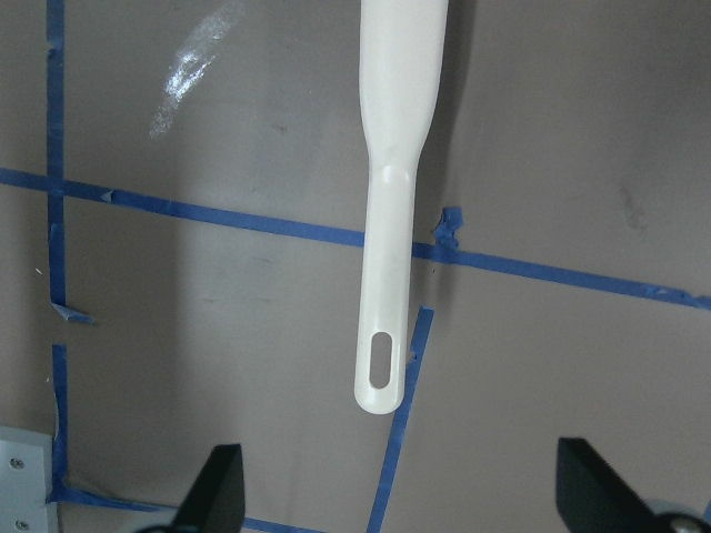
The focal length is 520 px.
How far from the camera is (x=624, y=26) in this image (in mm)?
255

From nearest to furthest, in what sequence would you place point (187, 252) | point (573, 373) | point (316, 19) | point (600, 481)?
point (600, 481) → point (316, 19) → point (187, 252) → point (573, 373)

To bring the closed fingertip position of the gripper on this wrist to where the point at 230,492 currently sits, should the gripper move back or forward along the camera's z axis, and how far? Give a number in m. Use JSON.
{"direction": "back", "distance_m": 0.028}

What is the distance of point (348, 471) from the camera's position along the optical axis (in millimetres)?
356

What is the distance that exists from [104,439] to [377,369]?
189mm

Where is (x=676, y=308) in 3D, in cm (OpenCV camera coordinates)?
(19.3, 2.5, 31.2)

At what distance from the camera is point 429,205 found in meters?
0.29

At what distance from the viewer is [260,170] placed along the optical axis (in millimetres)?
279

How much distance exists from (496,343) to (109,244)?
237 mm

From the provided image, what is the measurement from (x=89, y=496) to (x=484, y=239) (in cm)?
33.1

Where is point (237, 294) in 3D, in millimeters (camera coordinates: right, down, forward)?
(-72, 17, 307)

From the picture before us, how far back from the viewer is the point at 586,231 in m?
0.29

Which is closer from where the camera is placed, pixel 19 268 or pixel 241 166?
pixel 241 166

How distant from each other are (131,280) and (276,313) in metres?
0.09

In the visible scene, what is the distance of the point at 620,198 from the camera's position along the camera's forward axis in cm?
28.7

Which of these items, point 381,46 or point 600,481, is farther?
point 381,46

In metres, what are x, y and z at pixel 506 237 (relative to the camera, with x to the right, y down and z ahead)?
(0.084, -0.017, 0.294)

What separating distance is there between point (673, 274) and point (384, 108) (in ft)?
0.65

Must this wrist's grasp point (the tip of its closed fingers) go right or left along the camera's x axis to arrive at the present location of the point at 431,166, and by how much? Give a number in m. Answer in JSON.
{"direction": "right", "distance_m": 0.028}

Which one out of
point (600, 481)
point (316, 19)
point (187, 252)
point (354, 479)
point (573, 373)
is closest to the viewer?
point (600, 481)

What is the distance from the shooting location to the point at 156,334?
12.50 inches

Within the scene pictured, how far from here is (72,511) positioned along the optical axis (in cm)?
37.6

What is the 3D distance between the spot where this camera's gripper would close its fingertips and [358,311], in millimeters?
155

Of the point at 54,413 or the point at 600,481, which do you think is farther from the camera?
the point at 54,413

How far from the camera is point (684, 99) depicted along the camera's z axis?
0.27m

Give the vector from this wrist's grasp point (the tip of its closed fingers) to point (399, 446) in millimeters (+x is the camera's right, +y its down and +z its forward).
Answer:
(16, 64, 188)

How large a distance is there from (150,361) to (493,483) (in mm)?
246
